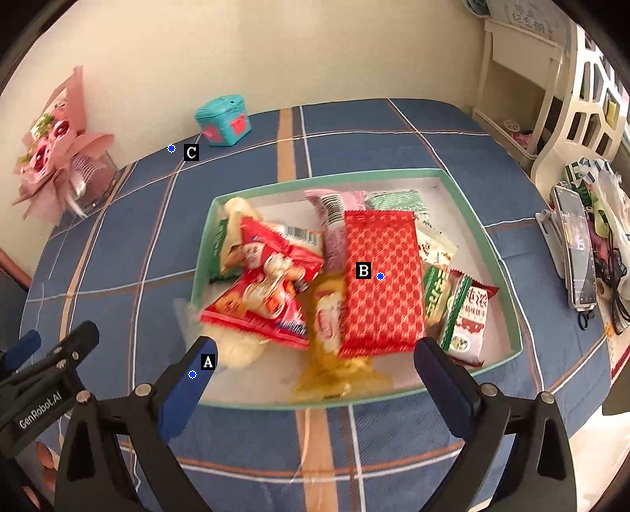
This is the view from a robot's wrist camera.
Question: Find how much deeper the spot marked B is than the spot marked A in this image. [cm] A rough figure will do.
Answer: 9 cm

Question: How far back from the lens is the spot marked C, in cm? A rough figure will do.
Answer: 46 cm

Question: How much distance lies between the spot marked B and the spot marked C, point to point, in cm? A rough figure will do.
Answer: 57 cm

